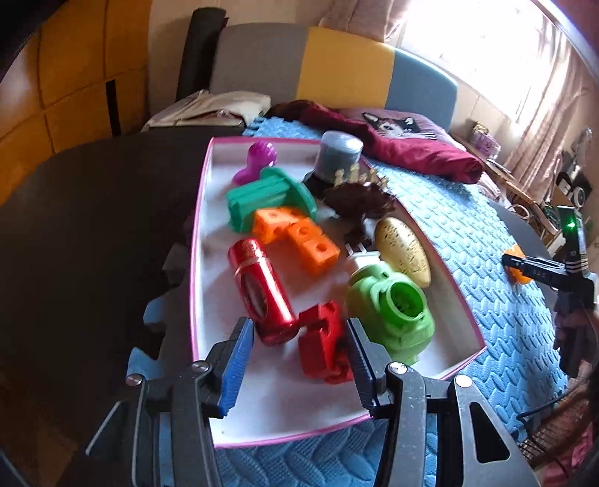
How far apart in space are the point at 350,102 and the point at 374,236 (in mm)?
871

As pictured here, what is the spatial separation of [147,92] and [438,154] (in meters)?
1.44

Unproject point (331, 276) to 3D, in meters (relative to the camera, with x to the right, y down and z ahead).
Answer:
(0.024, 0.025, 0.171)

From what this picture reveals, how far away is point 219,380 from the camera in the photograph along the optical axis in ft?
0.21

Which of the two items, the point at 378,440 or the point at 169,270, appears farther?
the point at 169,270

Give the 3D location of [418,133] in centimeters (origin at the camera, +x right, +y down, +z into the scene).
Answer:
(41.4, -39.3, 66.2)

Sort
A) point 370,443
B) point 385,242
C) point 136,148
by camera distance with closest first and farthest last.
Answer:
point 370,443 → point 385,242 → point 136,148

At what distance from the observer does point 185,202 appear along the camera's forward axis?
8.98 inches

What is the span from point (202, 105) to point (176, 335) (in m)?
0.68

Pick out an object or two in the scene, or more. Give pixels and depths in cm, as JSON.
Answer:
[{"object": "cat-print pillow", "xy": [397, 123], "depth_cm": 71.3}, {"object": "blue foam mat", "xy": [468, 239], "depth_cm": 26.6}, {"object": "pink-rimmed white tray", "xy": [262, 424], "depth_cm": 9.4}, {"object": "red can", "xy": [258, 289], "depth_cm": 12.2}, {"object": "orange block", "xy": [299, 239], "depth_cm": 16.6}]

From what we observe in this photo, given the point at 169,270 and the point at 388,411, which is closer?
the point at 388,411

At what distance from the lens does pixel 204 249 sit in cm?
16.9

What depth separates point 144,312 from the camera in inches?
5.44

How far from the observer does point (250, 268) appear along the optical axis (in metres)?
0.13

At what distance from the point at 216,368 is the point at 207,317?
0.07 meters

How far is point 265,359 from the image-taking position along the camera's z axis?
12.2 centimetres

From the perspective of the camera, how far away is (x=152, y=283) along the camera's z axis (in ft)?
0.51

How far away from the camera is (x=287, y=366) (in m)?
0.12
